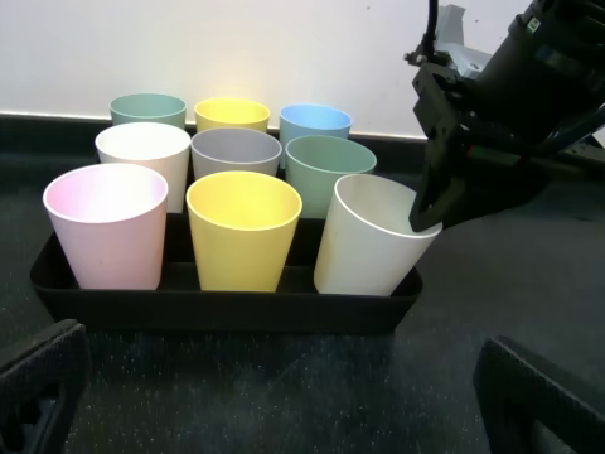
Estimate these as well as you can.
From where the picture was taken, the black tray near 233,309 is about 26 cm away.
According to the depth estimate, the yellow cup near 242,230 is 24 cm from the camera.
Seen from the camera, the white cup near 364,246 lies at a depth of 26 cm.
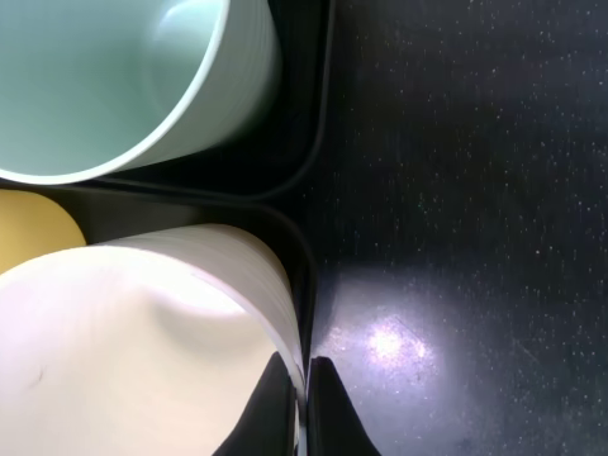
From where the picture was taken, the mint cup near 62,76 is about 13 cm away.
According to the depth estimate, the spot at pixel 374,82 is 15 cm from the camera.
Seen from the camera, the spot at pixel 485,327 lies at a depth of 16 cm.
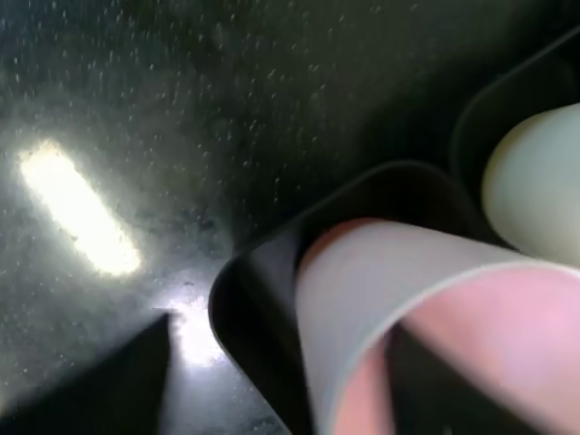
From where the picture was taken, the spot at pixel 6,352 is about 15 cm away.
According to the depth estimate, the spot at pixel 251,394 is 17 cm from the camera.
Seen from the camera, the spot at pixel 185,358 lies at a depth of 16 cm.
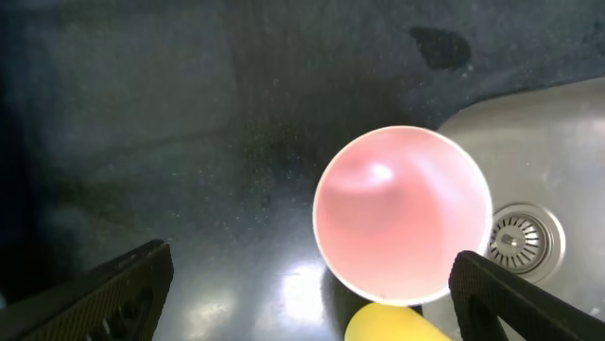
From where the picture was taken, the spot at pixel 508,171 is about 23 cm away.
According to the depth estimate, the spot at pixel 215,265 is 22 cm from the camera.
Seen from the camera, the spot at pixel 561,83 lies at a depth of 23 cm.
